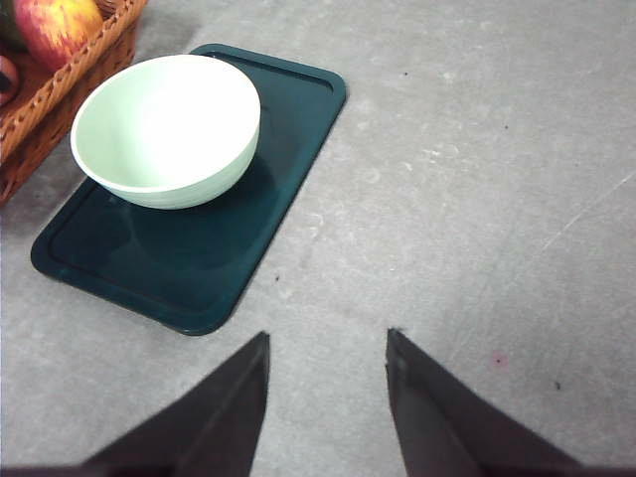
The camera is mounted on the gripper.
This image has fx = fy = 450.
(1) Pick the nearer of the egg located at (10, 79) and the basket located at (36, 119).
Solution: basket
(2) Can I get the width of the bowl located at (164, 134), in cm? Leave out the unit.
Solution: 12.4
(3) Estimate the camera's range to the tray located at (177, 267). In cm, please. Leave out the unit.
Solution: 32.9
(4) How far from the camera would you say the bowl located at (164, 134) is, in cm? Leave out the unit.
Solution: 35.8
